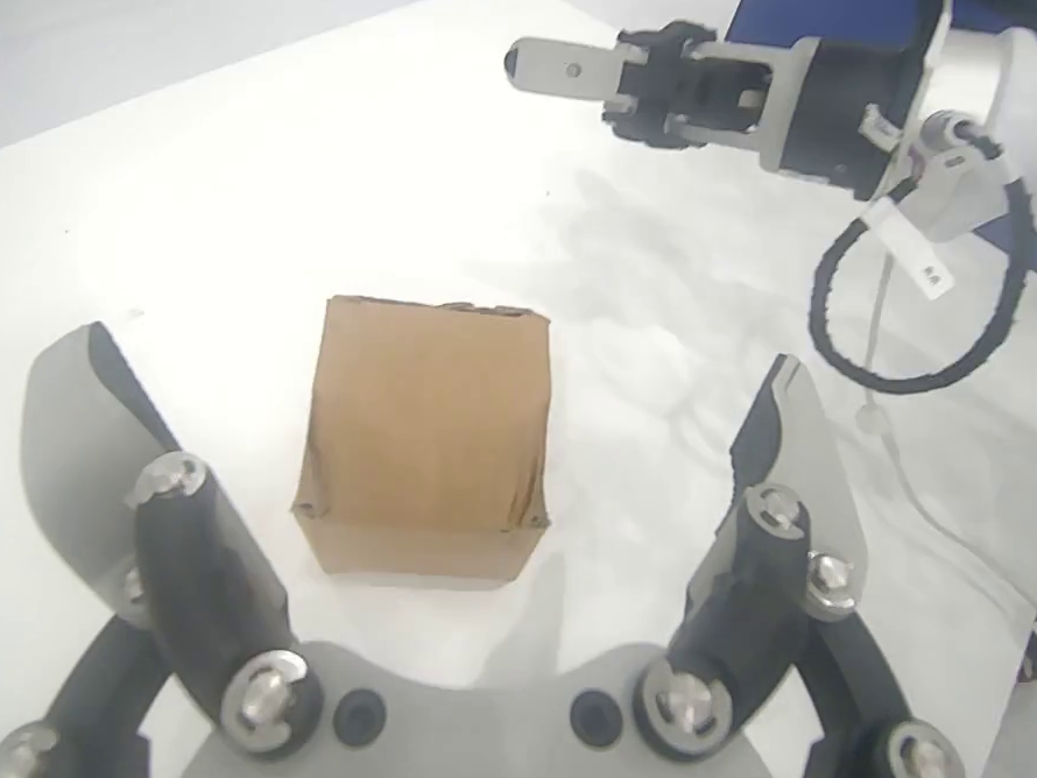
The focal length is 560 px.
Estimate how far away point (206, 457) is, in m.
0.249
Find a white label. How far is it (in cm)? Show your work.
Pixel: (904, 241)
Opposite edges: (873, 203), (945, 293)
Apparent size = sqrt((945 - 873)^2 + (293 - 203)^2) = 115 px
Physical size ≈ 3.7 cm
Distance from the camera = focal length * physical size / apparent size = 560 * 3.7 / 115 = 18.0 cm
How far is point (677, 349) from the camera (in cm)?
31.3
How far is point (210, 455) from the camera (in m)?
0.250
